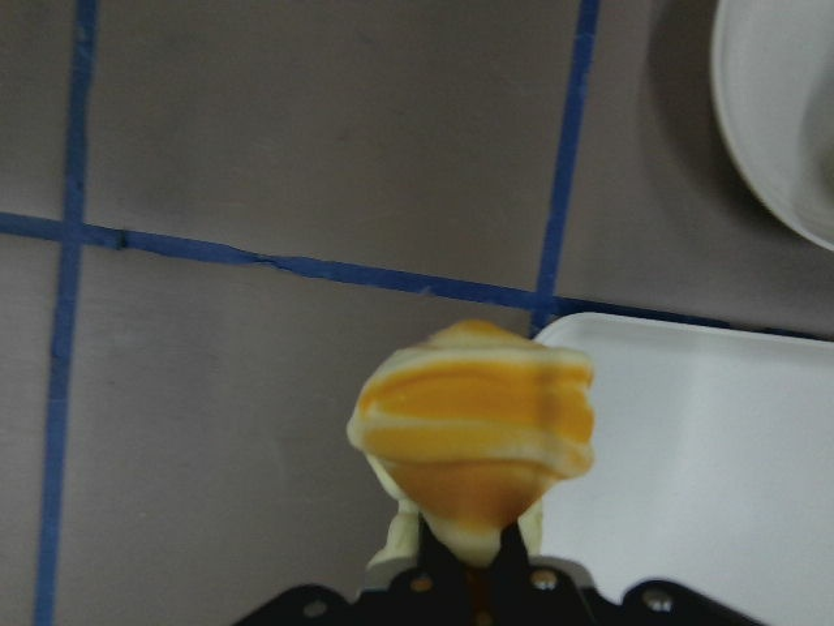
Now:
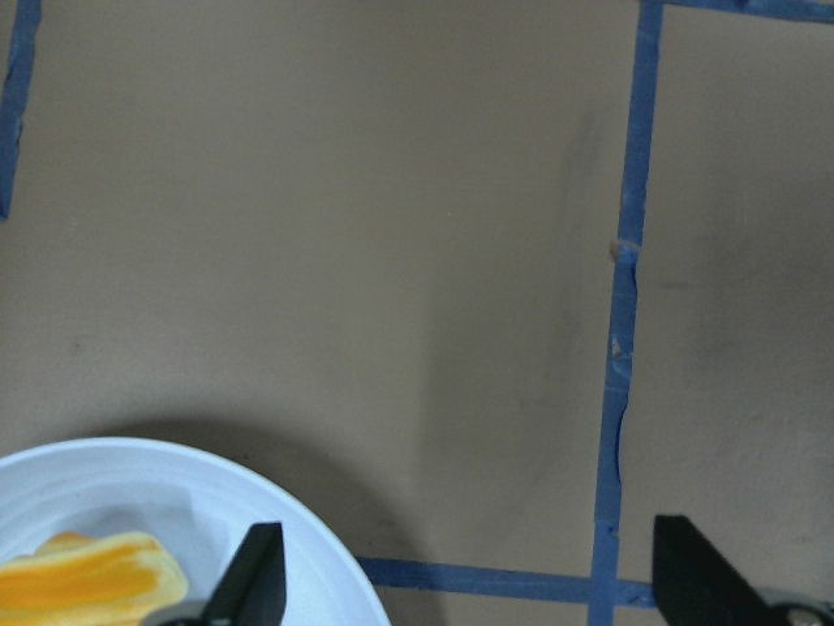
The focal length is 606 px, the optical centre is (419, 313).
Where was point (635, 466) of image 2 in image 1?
[99, 133]
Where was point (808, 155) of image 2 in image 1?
out of view
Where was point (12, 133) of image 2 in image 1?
out of view
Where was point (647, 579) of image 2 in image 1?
[110, 226]
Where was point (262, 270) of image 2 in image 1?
out of view
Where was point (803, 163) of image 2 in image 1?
out of view
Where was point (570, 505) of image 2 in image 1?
[43, 162]
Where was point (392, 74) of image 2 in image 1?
out of view
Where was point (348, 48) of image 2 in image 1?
out of view
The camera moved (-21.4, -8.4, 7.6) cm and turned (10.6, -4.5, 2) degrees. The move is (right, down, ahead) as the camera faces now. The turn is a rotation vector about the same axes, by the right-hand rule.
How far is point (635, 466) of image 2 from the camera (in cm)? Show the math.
In image 1: (99, 133)
Lens distortion: small
With the camera's turn undone = (99, 133) rotated by (-10.6, 4.5, -2) degrees = (163, 264)
Shift in x = 163 − 635 = -472 px
Pixels from centre = 163 − 419 = -256 px
Depth = (focal length × move right − pixels from centre × move ahead) / shift = (606 × (-21.4) − (-256) × 7.6) / (-472) = (-12968.4 − (-1945.6)) / (-472) = -11022.8 / (-472) = 23.4 cm
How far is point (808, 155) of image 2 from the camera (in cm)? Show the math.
In image 1: out of view, so can't triangulate
Estimated depth ≈ 24.5 cm
